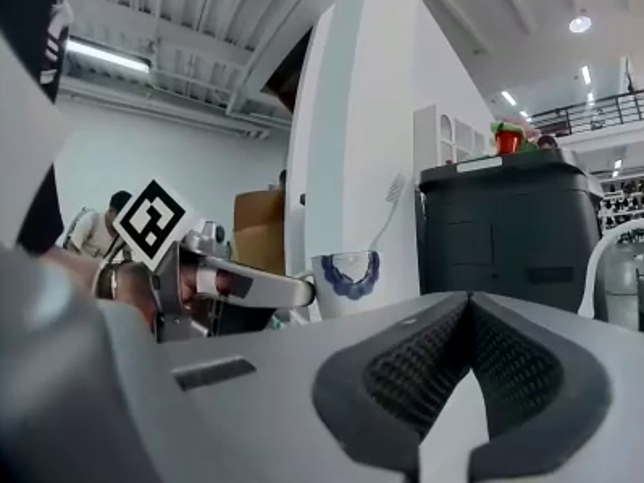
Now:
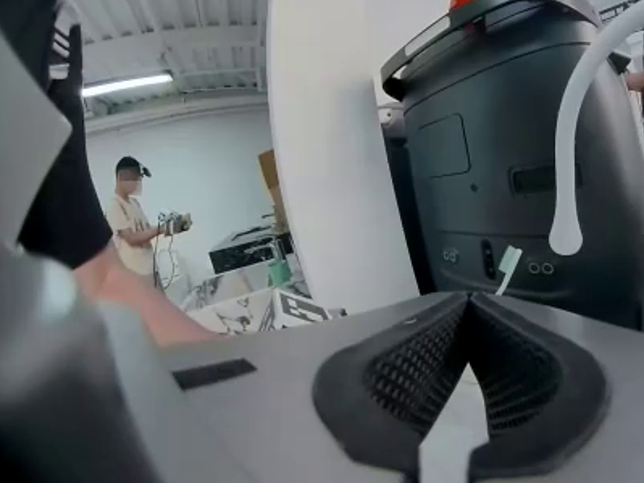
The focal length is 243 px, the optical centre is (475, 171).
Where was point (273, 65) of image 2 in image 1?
[346, 152]
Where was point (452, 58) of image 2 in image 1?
[481, 178]
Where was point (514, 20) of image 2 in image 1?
[538, 166]
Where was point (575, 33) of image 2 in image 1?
[575, 182]
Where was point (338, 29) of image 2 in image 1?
[393, 128]
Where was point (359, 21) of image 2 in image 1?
[407, 123]
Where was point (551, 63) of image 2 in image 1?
[559, 201]
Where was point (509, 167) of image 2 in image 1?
[525, 265]
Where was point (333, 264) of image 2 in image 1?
hidden
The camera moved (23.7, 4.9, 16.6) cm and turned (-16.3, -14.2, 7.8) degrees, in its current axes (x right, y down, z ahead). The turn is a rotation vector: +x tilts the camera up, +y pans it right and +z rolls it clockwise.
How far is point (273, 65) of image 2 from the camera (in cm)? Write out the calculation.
Same point in image 1: (346, 152)
Lens distortion: too large to triangulate
Depth by eye: about 39.5 cm
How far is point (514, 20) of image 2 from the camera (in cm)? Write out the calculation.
Same point in image 1: (538, 166)
Lens distortion: too large to triangulate
Depth by eye: about 38.7 cm
